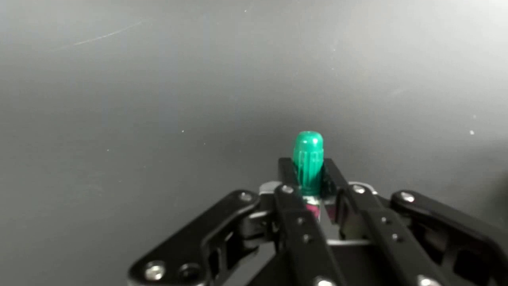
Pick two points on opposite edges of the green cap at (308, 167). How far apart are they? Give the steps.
Actual span ~ 3.6 cm
Opposite edges: (308, 131), (308, 196)
Apparent span = 196 - 131 = 65 px
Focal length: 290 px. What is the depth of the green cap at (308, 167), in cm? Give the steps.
Distance = focal length * actual span / apparent span = 290 * 3.6 / 65 = 16.1 cm
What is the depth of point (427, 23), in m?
0.22
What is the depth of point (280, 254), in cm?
9.3
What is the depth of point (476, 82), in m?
0.23
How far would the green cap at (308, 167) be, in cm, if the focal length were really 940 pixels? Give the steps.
Distance = focal length * actual span / apparent span = 940 * 3.6 / 65 = 52.1 cm
